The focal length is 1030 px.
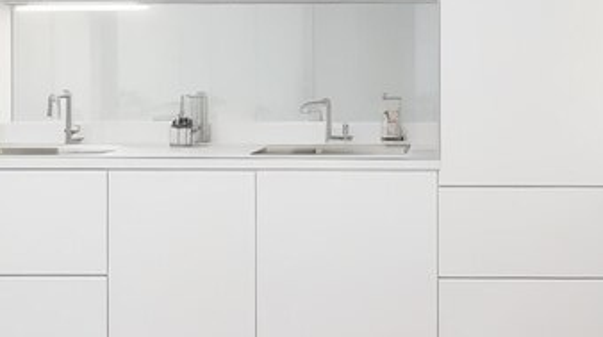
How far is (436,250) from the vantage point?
397 centimetres

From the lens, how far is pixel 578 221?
393 cm

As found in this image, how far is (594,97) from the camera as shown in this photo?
12.8 ft

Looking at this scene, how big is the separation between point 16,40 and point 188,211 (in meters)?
1.37

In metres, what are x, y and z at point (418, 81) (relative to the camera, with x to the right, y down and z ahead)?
(0.52, -0.39, 4.58)

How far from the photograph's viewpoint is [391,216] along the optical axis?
397 centimetres

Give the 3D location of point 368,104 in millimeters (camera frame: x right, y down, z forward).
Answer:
(302, -290, 4635)

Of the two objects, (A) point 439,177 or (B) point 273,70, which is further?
(B) point 273,70

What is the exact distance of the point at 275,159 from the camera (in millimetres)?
3983

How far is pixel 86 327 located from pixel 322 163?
1.12 metres

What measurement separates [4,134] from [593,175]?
8.55 feet

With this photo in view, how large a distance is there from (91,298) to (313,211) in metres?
0.93

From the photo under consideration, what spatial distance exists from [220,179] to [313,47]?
3.10 feet

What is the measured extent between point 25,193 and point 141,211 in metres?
0.45

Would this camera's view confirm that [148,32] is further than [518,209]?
Yes

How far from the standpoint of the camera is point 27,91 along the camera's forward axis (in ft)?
15.8

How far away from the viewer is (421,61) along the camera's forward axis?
457 centimetres

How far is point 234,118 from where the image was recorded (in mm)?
4726

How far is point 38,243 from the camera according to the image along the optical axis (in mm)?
4096

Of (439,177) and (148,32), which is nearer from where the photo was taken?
(439,177)

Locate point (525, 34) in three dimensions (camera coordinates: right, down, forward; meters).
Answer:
(0.87, -0.52, 3.92)
